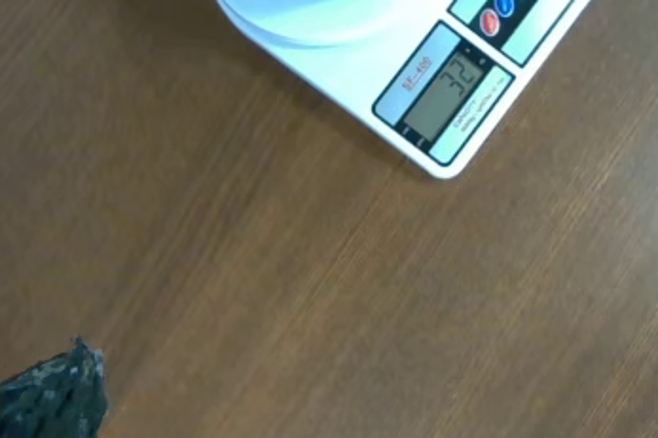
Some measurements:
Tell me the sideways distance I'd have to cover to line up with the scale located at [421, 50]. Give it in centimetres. 1.3 centimetres right
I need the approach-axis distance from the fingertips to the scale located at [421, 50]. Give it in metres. 0.280 metres
